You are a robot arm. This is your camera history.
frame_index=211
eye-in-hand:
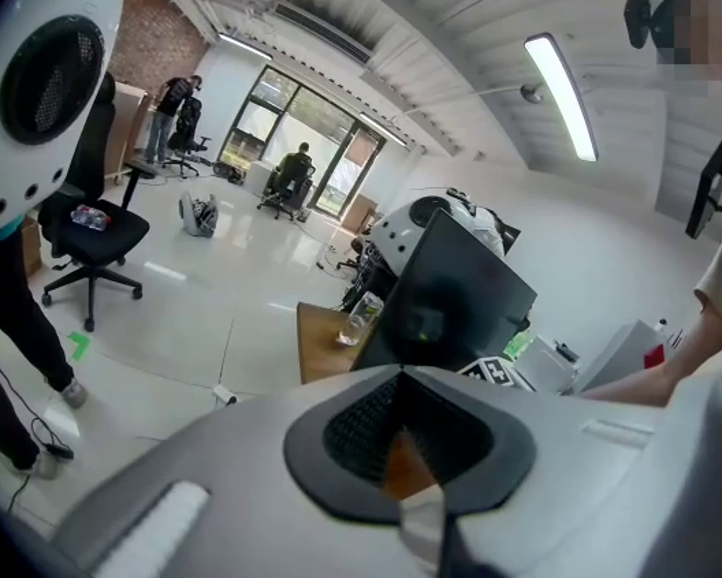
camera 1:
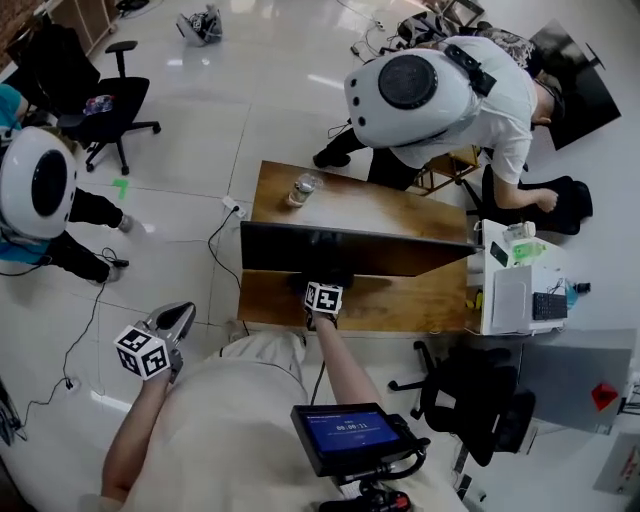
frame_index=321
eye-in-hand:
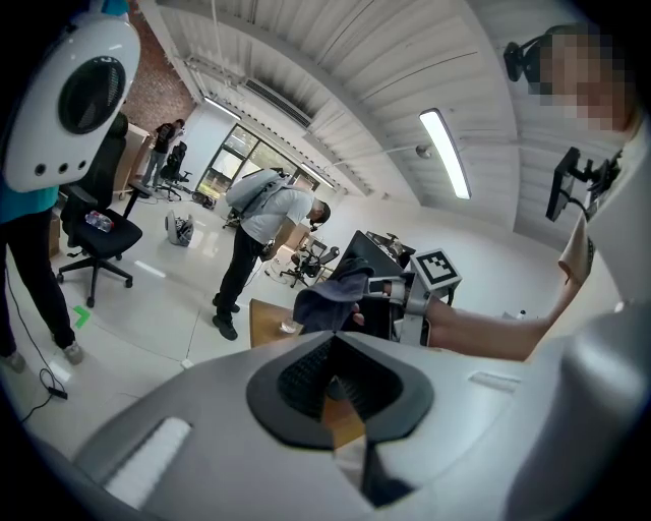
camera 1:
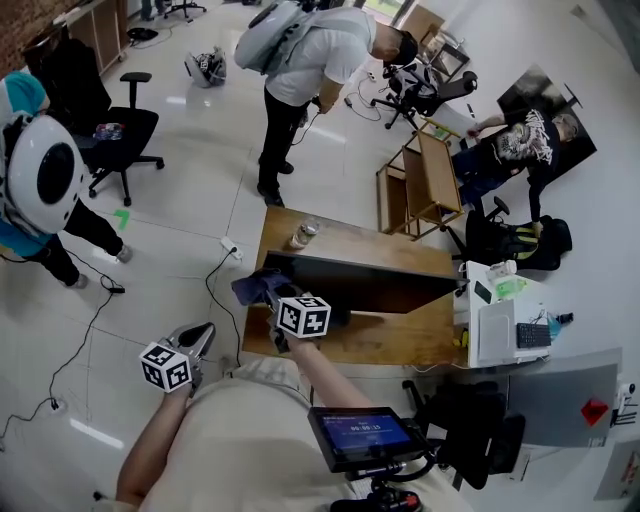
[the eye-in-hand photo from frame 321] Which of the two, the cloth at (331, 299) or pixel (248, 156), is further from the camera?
Pixel (248, 156), by depth.
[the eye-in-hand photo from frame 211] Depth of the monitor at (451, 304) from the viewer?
33 centimetres or so.
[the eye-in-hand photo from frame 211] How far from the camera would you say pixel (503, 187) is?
It's about 236 centimetres away.
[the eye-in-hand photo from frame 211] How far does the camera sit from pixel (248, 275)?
Looks like 183 centimetres.
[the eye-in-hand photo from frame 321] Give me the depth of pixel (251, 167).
About 422 centimetres from the camera.
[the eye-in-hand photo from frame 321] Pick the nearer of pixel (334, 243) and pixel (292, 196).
Pixel (292, 196) is in front.
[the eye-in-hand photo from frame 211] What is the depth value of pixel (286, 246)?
Roughly 268 centimetres from the viewpoint.
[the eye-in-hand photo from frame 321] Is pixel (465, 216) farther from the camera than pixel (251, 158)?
no
